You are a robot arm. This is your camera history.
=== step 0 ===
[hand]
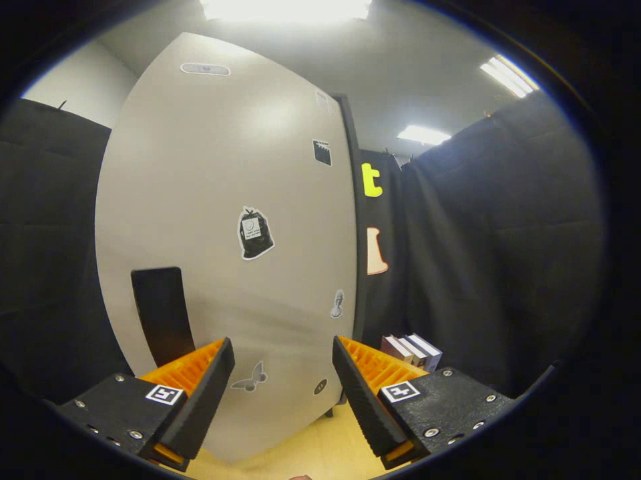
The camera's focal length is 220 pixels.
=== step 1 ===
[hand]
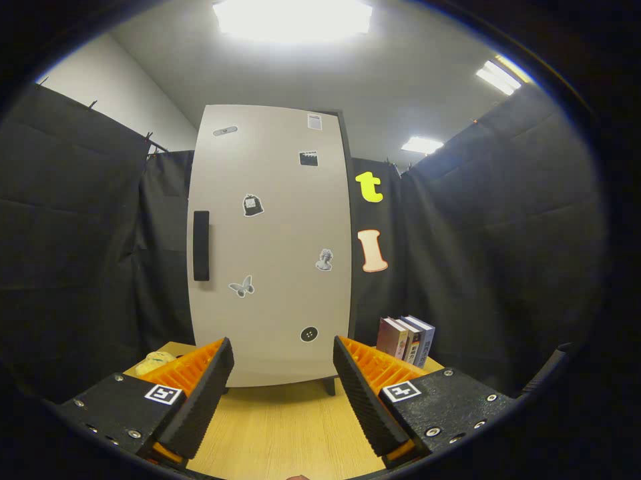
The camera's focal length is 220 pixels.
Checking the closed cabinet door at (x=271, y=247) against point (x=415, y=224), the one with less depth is the closed cabinet door at (x=271, y=247).
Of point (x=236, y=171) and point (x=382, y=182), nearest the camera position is point (x=236, y=171).
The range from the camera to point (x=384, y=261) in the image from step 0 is 1285 mm.
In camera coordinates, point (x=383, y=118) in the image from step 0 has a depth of 2403 mm.
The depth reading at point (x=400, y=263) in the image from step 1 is 1401 mm.
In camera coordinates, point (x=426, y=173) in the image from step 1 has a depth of 1287 mm.
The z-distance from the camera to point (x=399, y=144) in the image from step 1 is 2979 mm.
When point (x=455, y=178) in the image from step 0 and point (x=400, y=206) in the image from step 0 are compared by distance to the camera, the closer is point (x=455, y=178) in the image from step 0.
